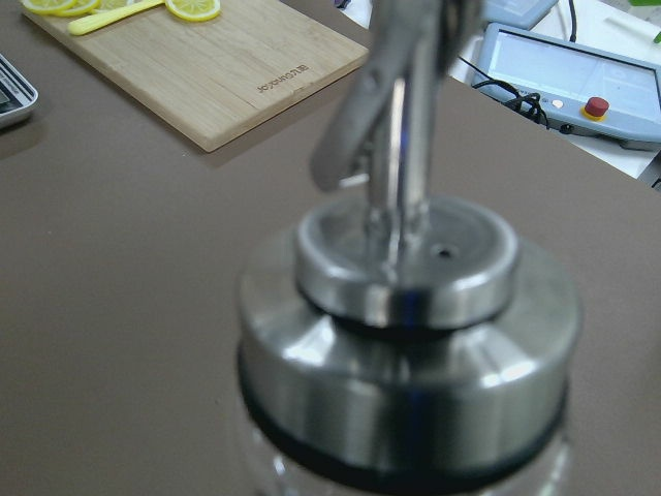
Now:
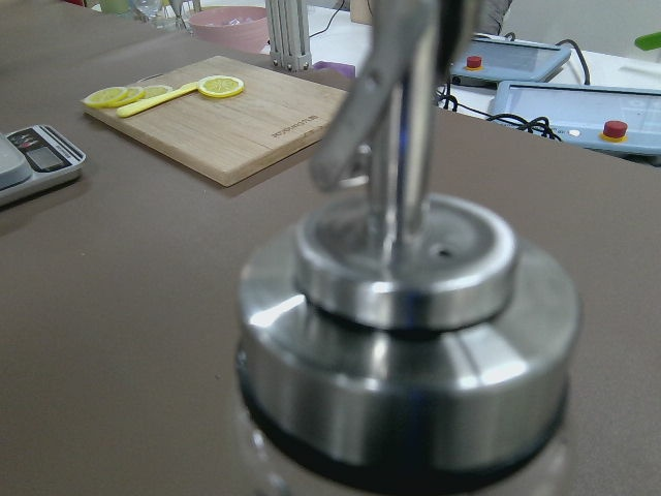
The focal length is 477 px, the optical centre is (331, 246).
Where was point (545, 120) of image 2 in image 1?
[537, 95]
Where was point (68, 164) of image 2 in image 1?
[18, 104]
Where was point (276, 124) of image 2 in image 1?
[261, 72]
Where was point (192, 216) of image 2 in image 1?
[172, 190]
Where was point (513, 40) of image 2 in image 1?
out of view
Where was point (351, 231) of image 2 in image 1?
moved
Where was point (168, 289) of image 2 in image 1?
[156, 288]
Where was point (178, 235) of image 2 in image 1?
[158, 214]
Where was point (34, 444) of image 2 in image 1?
[32, 477]
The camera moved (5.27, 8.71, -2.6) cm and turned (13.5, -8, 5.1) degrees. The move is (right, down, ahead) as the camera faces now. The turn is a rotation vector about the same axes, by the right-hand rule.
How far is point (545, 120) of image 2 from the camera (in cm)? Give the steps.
Match in image 1: (537, 95)
Lens distortion: small
With the camera's turn undone = (537, 95) rotated by (-13.5, 8, -5.1) degrees = (599, 185)
Parallax in y = 185 - 120 = 65 px
Pixels from centre = 185 - 246 = -61 px
Depth = (focal length * move down - pixels from centre * move ahead) / parallax = (477 * 8.71 - (-61) * (-2.6)) / 65 = (4154.67 - 158.6) / 65 = 3996.07 / 65 = 61.5 cm
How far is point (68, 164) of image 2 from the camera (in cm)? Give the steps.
Match in image 1: (18, 104)
Lens distortion: small
With the camera's turn undone = (18, 104) rotated by (-13.5, 8, -5.1) degrees = (109, 249)
Parallax in y = 249 - 164 = 85 px
Pixels from centre = 249 - 246 = 3 px
Depth = (focal length * move down - pixels from centre * move ahead) / parallax = (477 * 8.71 - 3 * (-2.6)) / 85 = (4154.67 - (-7.8)) / 85 = 4162.47 / 85 = 49.0 cm
